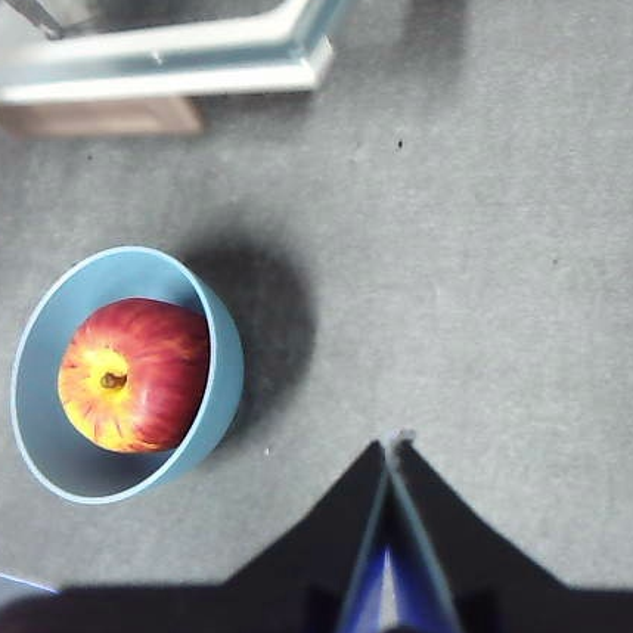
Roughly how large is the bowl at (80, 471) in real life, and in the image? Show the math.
Actual size ≈ 12.3 cm
Opposite edges: (30, 470), (210, 290)
Apparent size = √((210 − 30)² + (470 − 290)²) = 255 px
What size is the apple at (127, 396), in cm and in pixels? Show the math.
Actual size ≈ 7.1 cm
Opposite edges: (116, 451), (149, 300)
Apparent size = √((149 − 116)² + (451 − 300)²) = 155 px
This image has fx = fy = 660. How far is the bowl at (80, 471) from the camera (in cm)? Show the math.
Distance from the camera = focal length × actual size / apparent size = 660 × 12.3 / 255 = 31.8 cm
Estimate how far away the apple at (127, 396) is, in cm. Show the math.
Distance from the camera = focal length × actual size / apparent size = 660 × 7.1 / 155 = 30.2 cm
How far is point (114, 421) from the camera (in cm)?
29.9
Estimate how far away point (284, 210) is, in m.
0.37
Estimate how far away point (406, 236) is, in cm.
33.2
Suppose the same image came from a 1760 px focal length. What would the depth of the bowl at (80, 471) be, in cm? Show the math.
Distance from the camera = focal length × actual size / apparent size = 1760 × 12.3 / 255 = 84.9 cm
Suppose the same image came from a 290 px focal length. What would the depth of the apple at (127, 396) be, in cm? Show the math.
Distance from the camera = focal length × actual size / apparent size = 290 × 7.1 / 155 = 13.3 cm
